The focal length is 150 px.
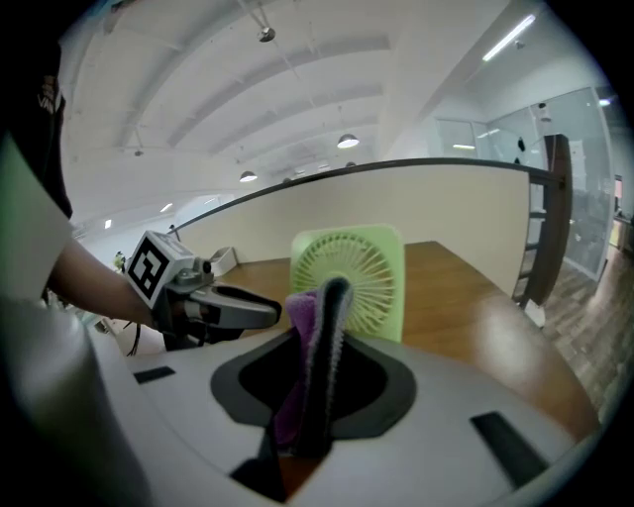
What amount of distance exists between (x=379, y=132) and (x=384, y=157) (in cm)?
86.4

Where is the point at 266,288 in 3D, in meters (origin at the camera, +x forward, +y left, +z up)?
(0.382, 0.141, -0.093)

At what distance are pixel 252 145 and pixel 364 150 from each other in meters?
4.321

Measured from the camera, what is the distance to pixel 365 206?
457mm

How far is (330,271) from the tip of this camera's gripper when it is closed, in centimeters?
6.2

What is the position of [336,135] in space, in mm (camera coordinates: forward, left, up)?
(4236, -564, 4016)

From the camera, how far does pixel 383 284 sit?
126 millimetres

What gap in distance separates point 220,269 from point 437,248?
2.582 feet

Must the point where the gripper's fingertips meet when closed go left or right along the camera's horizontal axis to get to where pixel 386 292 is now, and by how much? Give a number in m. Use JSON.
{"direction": "right", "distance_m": 0.067}

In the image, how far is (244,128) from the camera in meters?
3.106

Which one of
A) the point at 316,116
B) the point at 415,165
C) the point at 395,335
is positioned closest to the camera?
the point at 395,335

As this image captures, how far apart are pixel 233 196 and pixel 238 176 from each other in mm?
847

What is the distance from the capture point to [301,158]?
18.013 feet

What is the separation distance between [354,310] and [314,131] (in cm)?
545.2

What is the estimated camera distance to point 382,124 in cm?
338.0

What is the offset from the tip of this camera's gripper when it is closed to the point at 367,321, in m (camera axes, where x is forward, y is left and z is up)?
(0.028, -0.053, -0.013)

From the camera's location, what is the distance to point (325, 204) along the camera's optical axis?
1.583 feet

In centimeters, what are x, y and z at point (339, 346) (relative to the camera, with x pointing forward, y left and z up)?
(7.3, -1.1, -5.0)

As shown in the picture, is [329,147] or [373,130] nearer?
[373,130]

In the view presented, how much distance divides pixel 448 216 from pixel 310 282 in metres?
0.523

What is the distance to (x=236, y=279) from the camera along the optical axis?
0.483 meters

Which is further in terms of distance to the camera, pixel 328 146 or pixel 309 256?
pixel 328 146

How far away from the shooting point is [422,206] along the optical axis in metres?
0.413

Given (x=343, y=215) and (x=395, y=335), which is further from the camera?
(x=343, y=215)

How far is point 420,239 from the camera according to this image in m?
0.449

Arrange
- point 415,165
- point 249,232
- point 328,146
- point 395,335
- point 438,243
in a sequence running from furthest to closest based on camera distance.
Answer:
point 328,146, point 249,232, point 438,243, point 415,165, point 395,335

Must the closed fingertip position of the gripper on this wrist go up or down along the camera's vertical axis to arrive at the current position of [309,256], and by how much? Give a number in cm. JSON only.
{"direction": "up", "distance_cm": 5.0}
